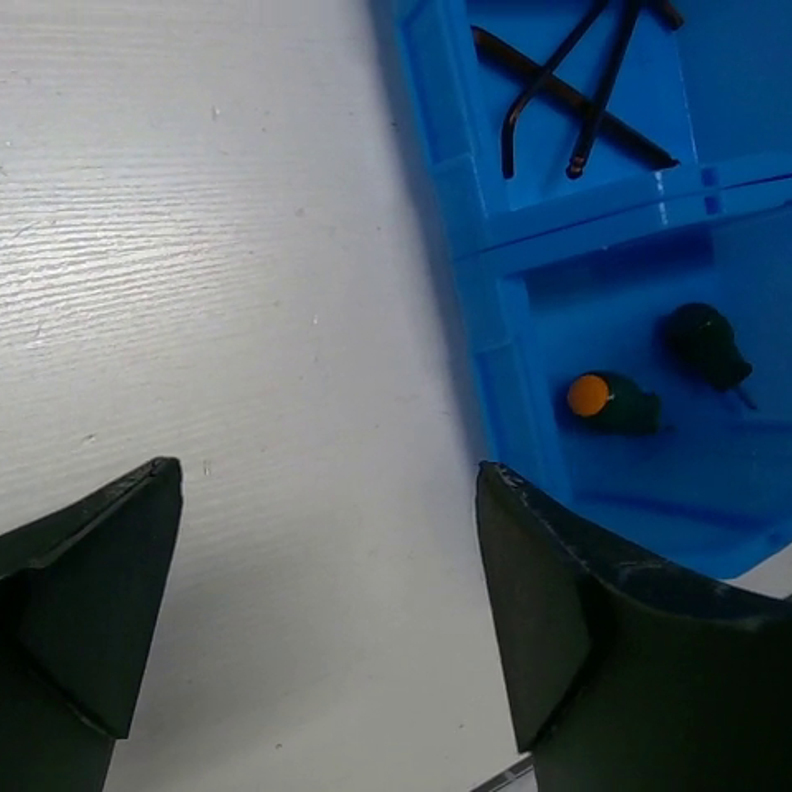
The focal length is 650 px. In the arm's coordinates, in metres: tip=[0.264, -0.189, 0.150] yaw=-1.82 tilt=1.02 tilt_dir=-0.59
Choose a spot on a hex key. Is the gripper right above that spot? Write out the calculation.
Hex key: at (520, 66)
Going straight down, the gripper lands at: (181, 457)
Offset right in the picture: about 0.168 m
Offset up in the picture: about 0.203 m
Picture right, in the arm's axes = (cos(yaw), sin(yaw)) = (cos(-1.82), sin(-1.82)) = (-0.247, -0.969)
Picture up, in the arm's axes = (-sin(yaw), cos(yaw)) = (0.969, -0.247)
Move = offset right * picture right + offset up * picture up = 0.168 * (-0.247, -0.969) + 0.203 * (0.969, -0.247) = (0.155, -0.213) m
Goal = tip + move = (0.264, -0.189) + (0.155, -0.213) = (0.419, -0.402) m
Length of the move = sqrt(0.155^2 + (-0.213)^2) = 0.263 m
Lined up (within 0.02 m)? 0.263 >= 0.02, so no
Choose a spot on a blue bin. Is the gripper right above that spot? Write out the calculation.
Blue bin: at (763, 94)
Going straight down, the gripper lands at: (181, 457)
Offset right in the picture: about 0.314 m
Offset up in the picture: about 0.205 m
Picture right, in the arm's axes = (cos(yaw), sin(yaw)) = (cos(-1.82), sin(-1.82)) = (-0.247, -0.969)
Picture up, in the arm's axes = (-sin(yaw), cos(yaw)) = (0.969, -0.247)
Move = offset right * picture right + offset up * picture up = 0.314 * (-0.247, -0.969) + 0.205 * (0.969, -0.247) = (0.121, -0.355) m
Goal = tip + move = (0.264, -0.189) + (0.121, -0.355) = (0.385, -0.544) m
Length of the move = sqrt(0.121^2 + (-0.355)^2) = 0.375 m
Lined up (within 0.02 m)? 0.375 >= 0.02, so no
